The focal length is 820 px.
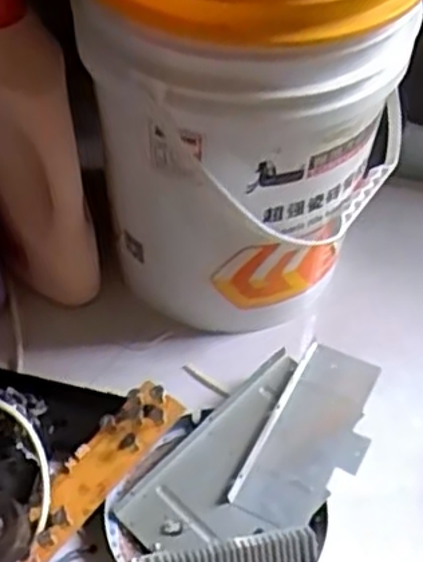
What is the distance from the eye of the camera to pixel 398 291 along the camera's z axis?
0.959 meters

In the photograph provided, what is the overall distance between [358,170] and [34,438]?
40.4 centimetres

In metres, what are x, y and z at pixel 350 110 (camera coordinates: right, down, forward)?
(0.115, -0.142, 0.690)

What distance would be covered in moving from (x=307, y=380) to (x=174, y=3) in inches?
15.80

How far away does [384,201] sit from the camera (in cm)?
100.9

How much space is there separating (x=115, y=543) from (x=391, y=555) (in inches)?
9.92

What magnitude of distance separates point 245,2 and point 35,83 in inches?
10.21

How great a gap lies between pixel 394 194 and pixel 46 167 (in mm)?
445

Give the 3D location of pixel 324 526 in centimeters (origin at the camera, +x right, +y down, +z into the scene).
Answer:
(10.3, 22.4, 74.6)

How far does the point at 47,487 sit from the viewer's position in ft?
2.458

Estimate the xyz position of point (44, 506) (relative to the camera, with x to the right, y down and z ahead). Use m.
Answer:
(-0.153, 0.207, 0.742)

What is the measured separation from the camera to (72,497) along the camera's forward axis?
754 millimetres

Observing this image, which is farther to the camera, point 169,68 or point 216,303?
point 216,303

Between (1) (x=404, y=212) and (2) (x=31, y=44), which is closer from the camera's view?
(2) (x=31, y=44)

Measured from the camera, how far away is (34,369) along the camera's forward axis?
866 millimetres

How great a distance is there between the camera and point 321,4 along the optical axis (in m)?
0.586

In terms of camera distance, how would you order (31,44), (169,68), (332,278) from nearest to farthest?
1. (169,68)
2. (31,44)
3. (332,278)

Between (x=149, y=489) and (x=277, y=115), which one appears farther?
(x=149, y=489)

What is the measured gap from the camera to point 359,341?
0.917m

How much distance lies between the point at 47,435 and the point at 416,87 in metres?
0.792

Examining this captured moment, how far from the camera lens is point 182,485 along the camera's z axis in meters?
0.771

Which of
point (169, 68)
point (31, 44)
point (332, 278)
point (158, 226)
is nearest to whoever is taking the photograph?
point (169, 68)

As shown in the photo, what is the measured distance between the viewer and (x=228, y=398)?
0.821m
